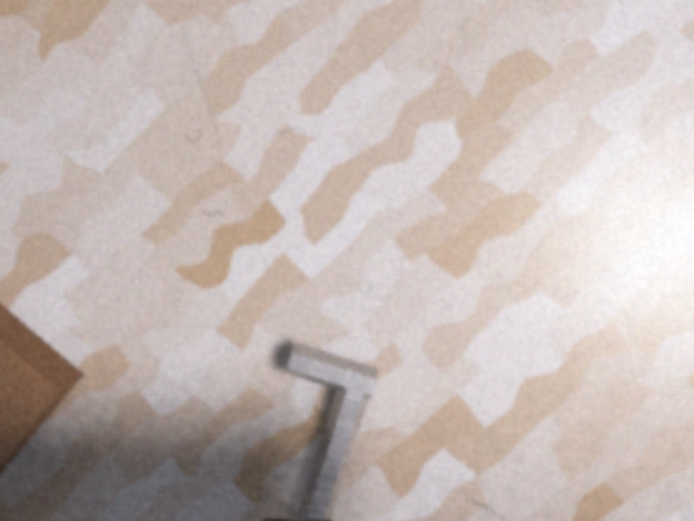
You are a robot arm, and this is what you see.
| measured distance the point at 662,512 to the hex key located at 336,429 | 0.088 m |
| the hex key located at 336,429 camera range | 0.190 m |
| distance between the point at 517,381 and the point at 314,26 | 0.107 m |
